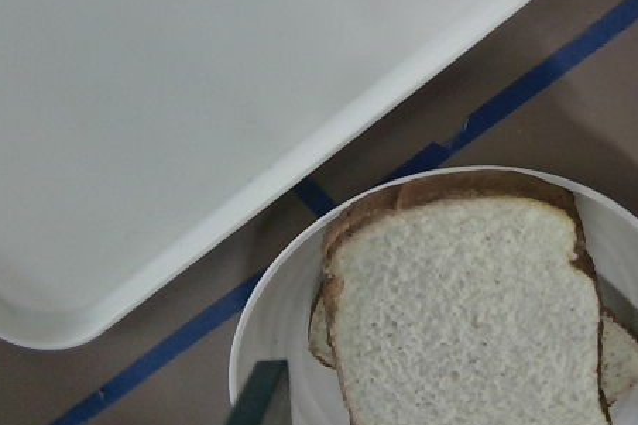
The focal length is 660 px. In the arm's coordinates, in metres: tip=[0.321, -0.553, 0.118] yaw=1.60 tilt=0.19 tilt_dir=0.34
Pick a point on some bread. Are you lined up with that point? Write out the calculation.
Bread: at (463, 300)
Where the gripper would land: (439, 241)
Error right in the image ≈ 0.008 m
Error up in the image ≈ -0.024 m
Image right, in the arm's axes = (cos(yaw), sin(yaw)) = (cos(1.60), sin(1.60)) = (-0.029, 1.000)
Image up, in the arm's axes = (-sin(yaw), cos(yaw)) = (-1.000, -0.029)
Move = error right × image right + error up × image up = 0.008 × (-0.029, 1.000) + (-0.024) × (-1.000, -0.029) = (0.024, 0.009) m
Goal = tip + move = (0.321, -0.553) + (0.024, 0.009) = (0.345, -0.544) m
Distance to move = √(0.024² + 0.009²) = 0.026 m
Lined up (within 0.02 m)? 0.026 ≥ 0.02, so no
